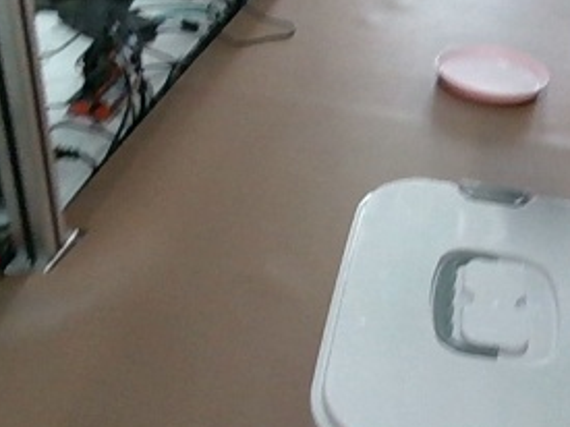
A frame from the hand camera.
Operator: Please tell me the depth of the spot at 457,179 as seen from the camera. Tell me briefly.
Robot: The depth is 1.03 m.
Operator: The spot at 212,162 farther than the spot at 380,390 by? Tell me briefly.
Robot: Around 0.52 m, I think.
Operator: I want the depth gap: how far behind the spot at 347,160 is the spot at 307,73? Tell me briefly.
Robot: It's 0.22 m farther away.
